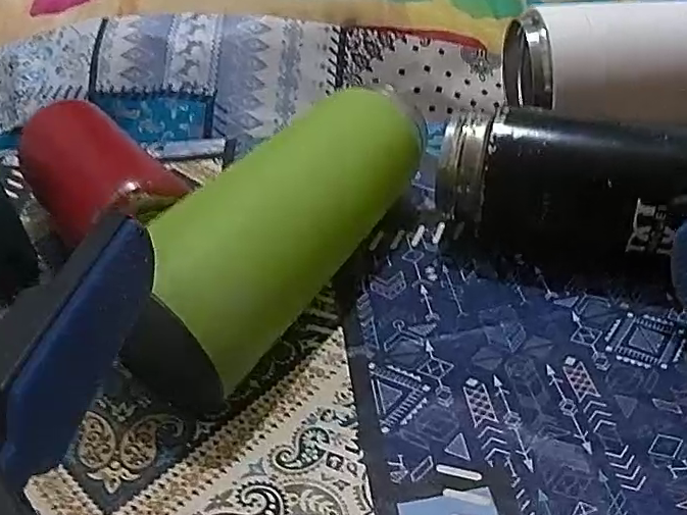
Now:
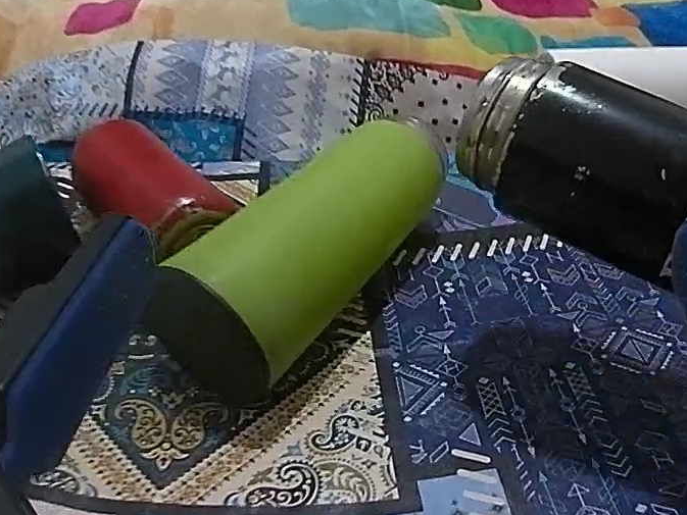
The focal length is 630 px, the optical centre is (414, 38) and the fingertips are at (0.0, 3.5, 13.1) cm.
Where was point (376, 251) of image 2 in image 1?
[346, 236]
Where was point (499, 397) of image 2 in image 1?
[489, 401]
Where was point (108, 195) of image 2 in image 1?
[55, 183]
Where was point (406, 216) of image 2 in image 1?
[382, 194]
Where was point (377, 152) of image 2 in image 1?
[347, 125]
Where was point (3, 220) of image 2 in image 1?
out of view
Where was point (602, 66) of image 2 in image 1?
[594, 24]
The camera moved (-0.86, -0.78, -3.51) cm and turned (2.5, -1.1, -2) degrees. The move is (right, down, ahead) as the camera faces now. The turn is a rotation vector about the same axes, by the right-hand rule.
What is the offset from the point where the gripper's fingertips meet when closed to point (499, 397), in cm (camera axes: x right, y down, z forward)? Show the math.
Match in image 1: (489, 401)
Lens distortion: too large to triangulate
Depth ~ 22.6 cm
Right of the camera ~ 3.5 cm
Down from the camera ~ 14.7 cm
From the fingertips = (right, down, depth) - fingertips = (3.5, 14.7, 22.6) - (0.0, 3.5, 13.1) = (3.5, 11.2, 9.5) cm
Between the fingers? no
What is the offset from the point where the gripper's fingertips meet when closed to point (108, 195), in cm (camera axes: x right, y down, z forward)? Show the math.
Match in image 1: (55, 183)
Lens distortion: too large to triangulate
Depth ~ 27.8 cm
Right of the camera ~ -15.2 cm
Down from the camera ~ 7.7 cm
From the fingertips = (right, down, depth) - fingertips = (-15.2, 7.7, 27.8) - (0.0, 3.5, 13.1) = (-15.2, 4.2, 14.7) cm
Between the fingers? no
